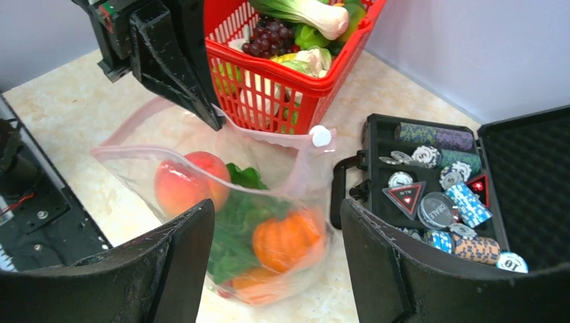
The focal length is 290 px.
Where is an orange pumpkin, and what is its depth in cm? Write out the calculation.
Location: (288, 241)
Endpoints: (253, 250), (325, 232)
Span in the image = √((325 - 253)² + (250 - 232)²) = 74 px
True span ≈ 7.4 cm
Distance = focal length × true span / span in the image = 290 × 7.4 / 74 = 29.0 cm
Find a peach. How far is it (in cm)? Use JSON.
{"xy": [185, 186], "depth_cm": 25.3}
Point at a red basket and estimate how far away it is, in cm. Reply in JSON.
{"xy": [232, 15], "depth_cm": 61.1}
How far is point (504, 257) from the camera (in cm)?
43.4
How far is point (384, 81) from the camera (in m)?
0.690
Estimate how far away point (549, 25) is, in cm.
48.1
